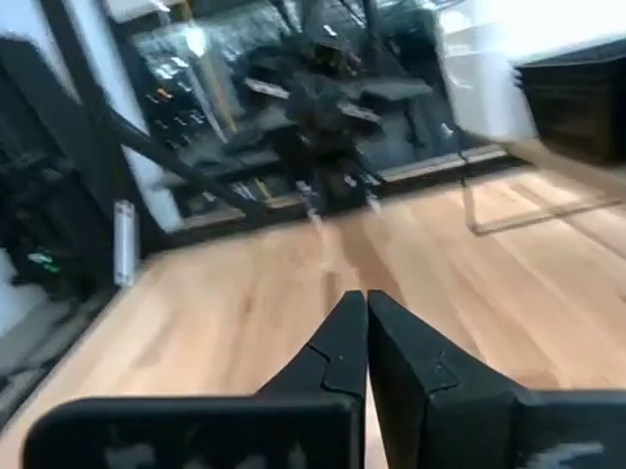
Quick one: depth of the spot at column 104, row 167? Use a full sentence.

The spot at column 104, row 167 has a depth from the camera of 72.7 cm.

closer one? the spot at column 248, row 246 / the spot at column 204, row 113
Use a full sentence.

Of the spot at column 248, row 246 and the spot at column 204, row 113, the lower depth value goes to the spot at column 248, row 246.

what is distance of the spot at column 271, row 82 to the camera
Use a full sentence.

The spot at column 271, row 82 sits 55.9 cm from the camera.

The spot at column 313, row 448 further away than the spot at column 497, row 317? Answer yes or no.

No.

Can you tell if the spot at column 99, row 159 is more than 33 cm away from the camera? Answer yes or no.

Yes.

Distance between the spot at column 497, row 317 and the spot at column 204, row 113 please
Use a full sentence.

A string stretched from the spot at column 497, row 317 to the spot at column 204, row 113 would measure 348.7 cm.

